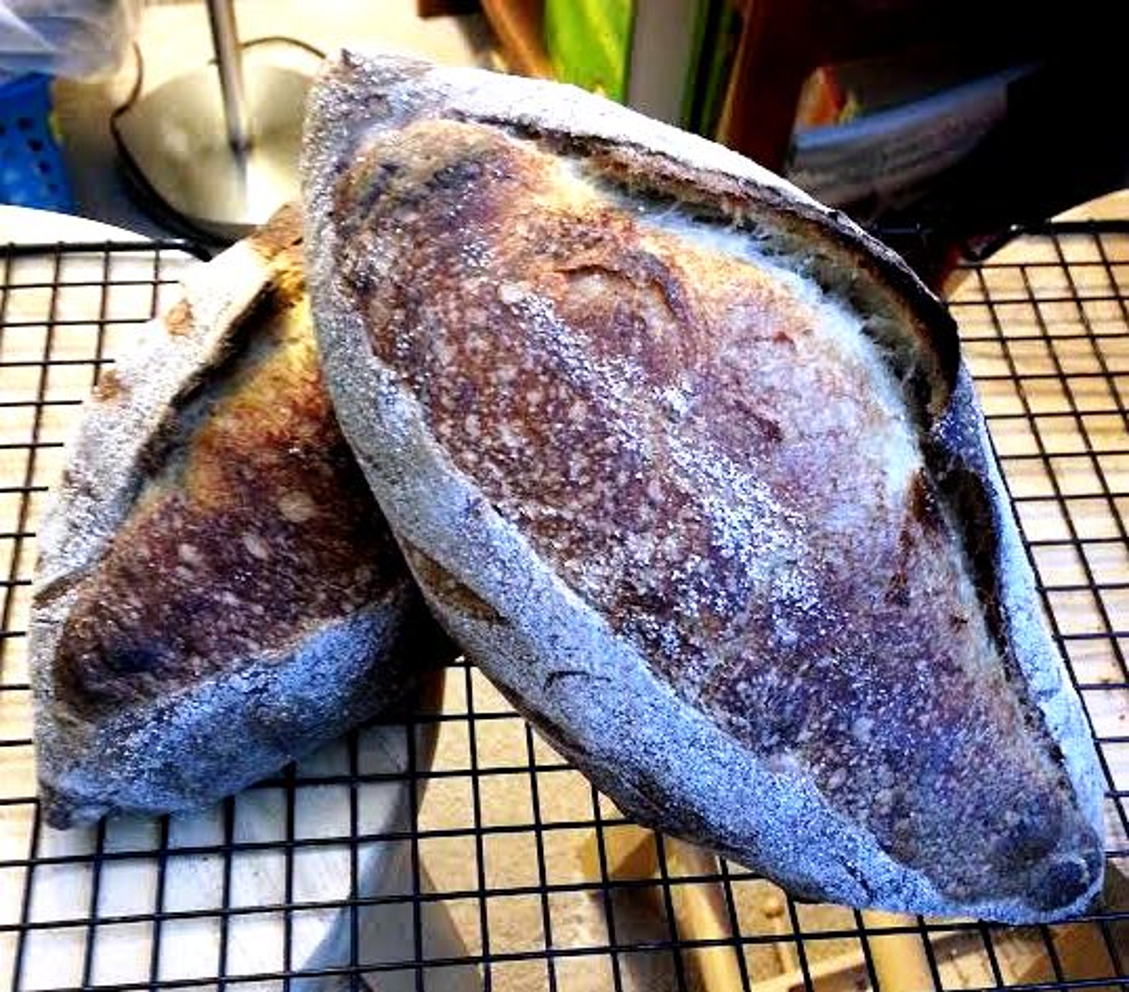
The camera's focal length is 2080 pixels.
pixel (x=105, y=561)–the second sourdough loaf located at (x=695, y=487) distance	15.5 cm
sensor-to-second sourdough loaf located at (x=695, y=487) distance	46.9 cm
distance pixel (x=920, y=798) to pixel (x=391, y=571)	14.1 cm
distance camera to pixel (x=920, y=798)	48.6 cm
